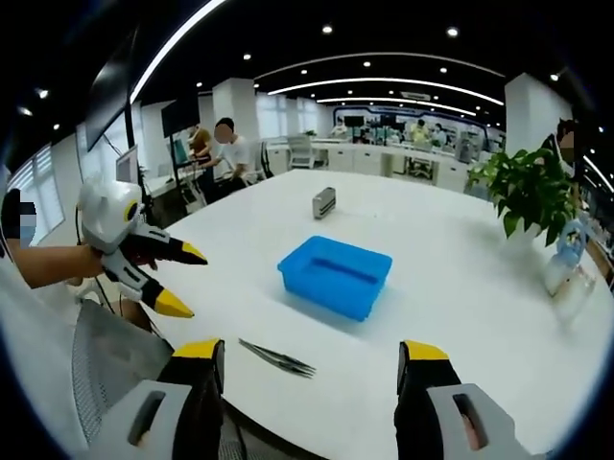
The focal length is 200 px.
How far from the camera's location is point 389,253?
0.440m

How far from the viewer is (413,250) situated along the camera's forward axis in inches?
17.39

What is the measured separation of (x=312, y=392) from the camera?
20.1 cm

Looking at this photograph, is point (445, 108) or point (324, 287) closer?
point (324, 287)

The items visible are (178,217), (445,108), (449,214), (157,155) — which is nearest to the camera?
(449,214)

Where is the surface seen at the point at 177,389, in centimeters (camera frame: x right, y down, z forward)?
(-7.0, 7.7, 6.8)

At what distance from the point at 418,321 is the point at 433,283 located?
0.107 meters

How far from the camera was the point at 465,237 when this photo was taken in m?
0.477

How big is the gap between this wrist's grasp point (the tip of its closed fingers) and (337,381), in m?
0.146

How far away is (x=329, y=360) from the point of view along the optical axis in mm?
240

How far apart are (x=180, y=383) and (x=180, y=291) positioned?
35.3 centimetres

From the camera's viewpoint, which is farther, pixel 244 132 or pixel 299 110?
pixel 299 110

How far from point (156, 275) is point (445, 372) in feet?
1.889

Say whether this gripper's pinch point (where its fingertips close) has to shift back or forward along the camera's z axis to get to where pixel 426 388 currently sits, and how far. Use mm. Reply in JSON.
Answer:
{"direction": "back", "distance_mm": 52}

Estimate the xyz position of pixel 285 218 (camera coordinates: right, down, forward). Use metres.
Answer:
(-0.077, -0.076, 0.625)

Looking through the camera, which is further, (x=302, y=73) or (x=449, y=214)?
(x=302, y=73)

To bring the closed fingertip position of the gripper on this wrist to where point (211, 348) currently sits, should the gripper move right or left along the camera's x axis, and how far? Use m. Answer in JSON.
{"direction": "left", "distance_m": 0.073}

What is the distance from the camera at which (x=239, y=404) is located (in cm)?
18.1

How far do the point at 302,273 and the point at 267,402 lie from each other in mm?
250

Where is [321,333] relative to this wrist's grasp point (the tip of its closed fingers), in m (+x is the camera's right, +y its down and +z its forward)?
(0.013, 0.073, 0.153)

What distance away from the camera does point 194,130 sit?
1943 mm

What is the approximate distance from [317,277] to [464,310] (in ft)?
0.965

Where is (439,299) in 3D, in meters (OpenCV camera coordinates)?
(0.238, 0.103, 0.306)

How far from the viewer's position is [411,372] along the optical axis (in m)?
0.093

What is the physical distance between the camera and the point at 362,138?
4.935 metres

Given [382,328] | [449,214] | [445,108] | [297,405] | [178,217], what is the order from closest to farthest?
[297,405]
[382,328]
[449,214]
[178,217]
[445,108]

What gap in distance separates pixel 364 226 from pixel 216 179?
2.273 meters
